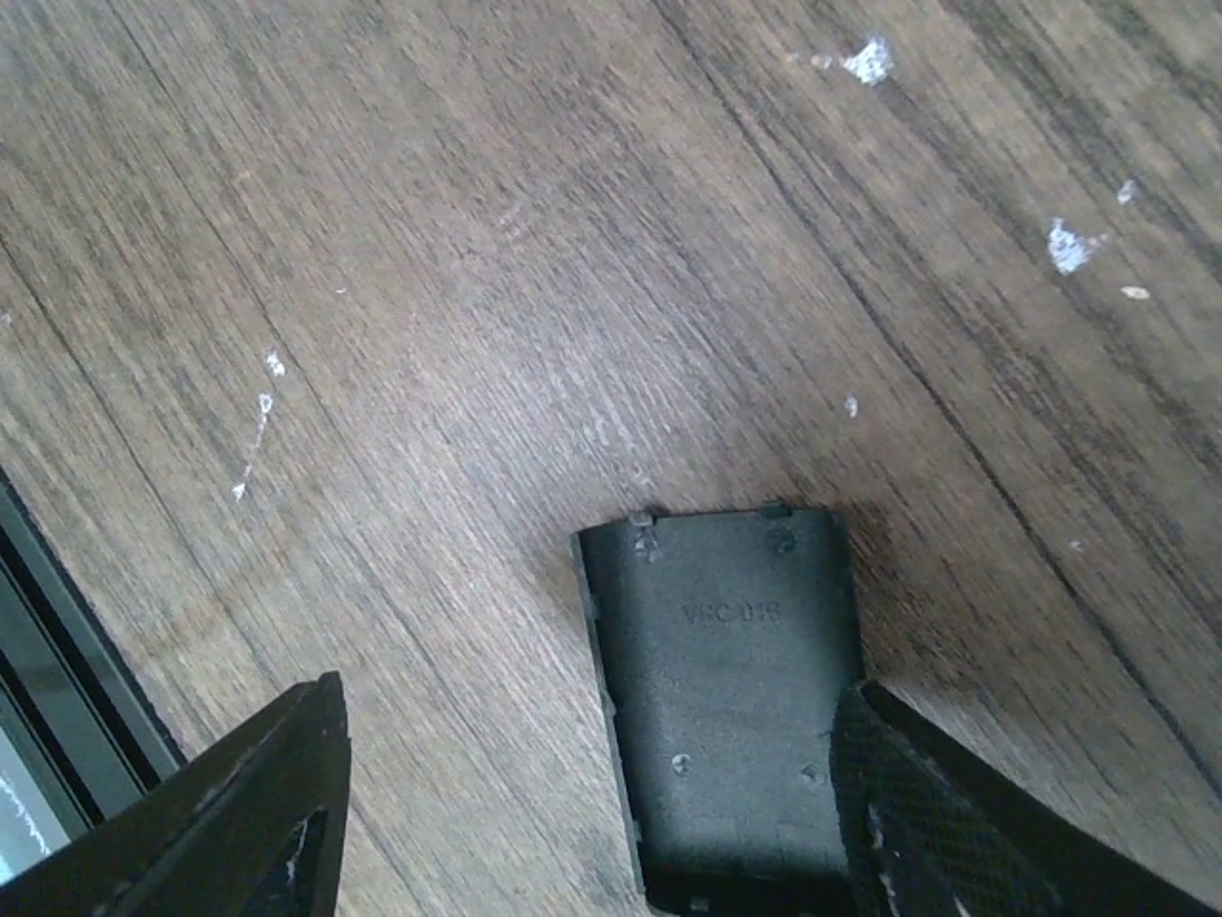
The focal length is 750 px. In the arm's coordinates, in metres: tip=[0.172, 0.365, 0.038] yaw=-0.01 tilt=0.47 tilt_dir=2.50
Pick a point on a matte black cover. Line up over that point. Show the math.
Matte black cover: at (736, 709)
Spot straight below the gripper: (676, 655)
Error right in the picture ~ 0.010 m
Error up in the picture ~ -0.008 m
Picture right, in the arm's axes = (cos(yaw), sin(yaw)) = (cos(-0.01), sin(-0.01)) = (1.000, -0.010)
Picture up, in the arm's axes = (-sin(yaw), cos(yaw)) = (0.010, 1.000)
Move = error right * picture right + error up * picture up = 0.010 * (1.000, -0.010) + (-0.008) * (0.010, 1.000) = (0.010, -0.008) m
Goal = tip + move = (0.172, 0.365) + (0.010, -0.008) = (0.182, 0.357) m
Length of the move = sqrt(0.010**2 + (-0.008)**2) = 0.013 m
Lined up before moving (within 0.02 m)? 0.013 < 0.02, so yes
